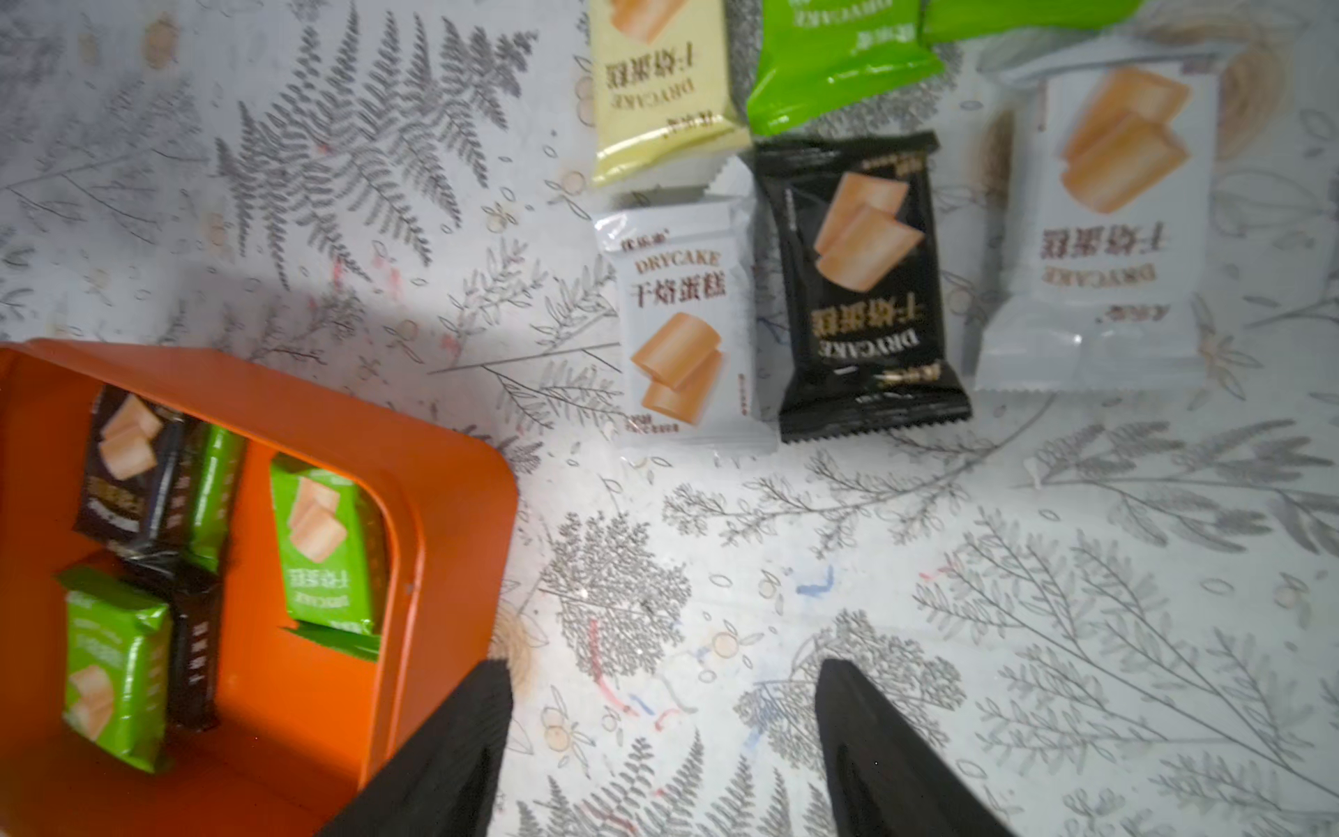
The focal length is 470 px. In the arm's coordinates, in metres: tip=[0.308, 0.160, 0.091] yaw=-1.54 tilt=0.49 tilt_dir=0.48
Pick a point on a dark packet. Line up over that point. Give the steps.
Dark packet: pixel (848, 193)
Spot straight below the gripper: (713, 561)
Gap right in the picture ~ 0.040 m
Gap up in the picture ~ 0.112 m
Picture right, in the arm's axes = (cos(yaw), sin(yaw)) = (cos(-1.54), sin(-1.54)) = (0.031, -1.000)
Picture up, in the arm's axes = (-sin(yaw), cos(yaw)) = (1.000, 0.031)
Move = gap right * picture right + gap up * picture up = 0.040 * (0.031, -1.000) + 0.112 * (1.000, 0.031) = (0.113, -0.037) m
New position = tip + move = (0.308, 0.160) + (0.113, -0.037) = (0.421, 0.123) m
Distance to move = sqrt(0.113**2 + (-0.037)**2) = 0.119 m
Already lined up (within 0.02 m)? 0.119 >= 0.02, so no
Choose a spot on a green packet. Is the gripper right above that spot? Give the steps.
Green packet: pixel (118, 617)
Spot straight below the gripper: (713, 561)
Gap right in the picture ~ -0.241 m
Gap up in the picture ~ -0.032 m
Picture right, in the arm's axes = (cos(yaw), sin(yaw)) = (cos(-1.54), sin(-1.54)) = (0.031, -1.000)
Picture up, in the arm's axes = (-sin(yaw), cos(yaw)) = (1.000, 0.031)
Move = gap right * picture right + gap up * picture up = -0.241 * (0.031, -1.000) + (-0.032) * (1.000, 0.031) = (-0.039, 0.240) m
New position = tip + move = (0.308, 0.160) + (-0.039, 0.240) = (0.269, 0.400) m
Distance to move = sqrt((-0.039)**2 + 0.240**2) = 0.243 m
Lined up (within 0.02 m)? 0.243 >= 0.02, so no
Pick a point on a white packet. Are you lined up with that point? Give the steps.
White packet: pixel (676, 251)
Spot straight below the gripper: (713, 561)
Gap right in the picture ~ -0.011 m
Gap up in the picture ~ 0.098 m
Picture right, in the arm's axes = (cos(yaw), sin(yaw)) = (cos(-1.54), sin(-1.54)) = (0.031, -1.000)
Picture up, in the arm's axes = (-sin(yaw), cos(yaw)) = (1.000, 0.031)
Move = gap right * picture right + gap up * picture up = -0.011 * (0.031, -1.000) + 0.098 * (1.000, 0.031) = (0.098, 0.014) m
New position = tip + move = (0.308, 0.160) + (0.098, 0.014) = (0.406, 0.174) m
Distance to move = sqrt(0.098**2 + 0.014**2) = 0.099 m
Lined up (within 0.02 m)? 0.099 >= 0.02, so no
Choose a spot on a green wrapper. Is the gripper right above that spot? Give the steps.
Green wrapper: pixel (328, 518)
Spot straight below the gripper: (713, 561)
Gap right in the picture ~ -0.152 m
Gap up in the picture ~ 0.009 m
Picture right, in the arm's axes = (cos(yaw), sin(yaw)) = (cos(-1.54), sin(-1.54)) = (0.031, -1.000)
Picture up, in the arm's axes = (-sin(yaw), cos(yaw)) = (1.000, 0.031)
Move = gap right * picture right + gap up * picture up = -0.152 * (0.031, -1.000) + 0.009 * (1.000, 0.031) = (0.004, 0.152) m
New position = tip + move = (0.308, 0.160) + (0.004, 0.152) = (0.312, 0.312) m
Distance to move = sqrt(0.004**2 + 0.152**2) = 0.152 m
Lined up (within 0.02 m)? 0.152 >= 0.02, so no
